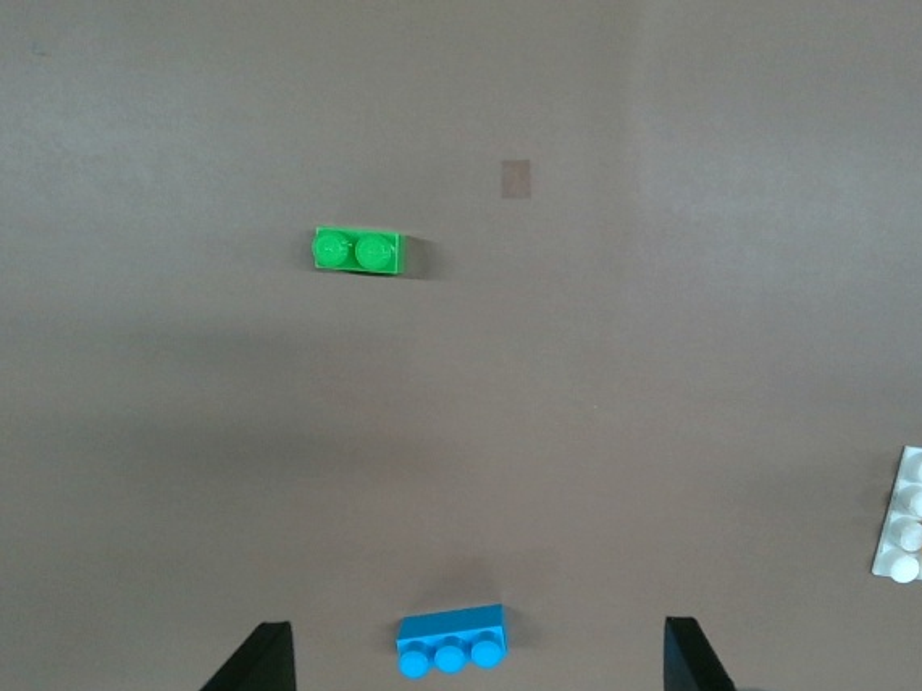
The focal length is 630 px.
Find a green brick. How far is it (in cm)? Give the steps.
Position in the image: (343, 249)
Endpoints: (312, 246), (404, 253)
Apparent size = √((404 - 312)² + (253 - 246)²) = 92 px
Actual size ≈ 6.8 cm
Distance = focal length · actual size / apparent size = 630 · 6.8 / 92 = 46.6 cm
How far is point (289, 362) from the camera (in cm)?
53.1
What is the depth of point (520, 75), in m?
0.491
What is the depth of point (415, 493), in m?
0.558
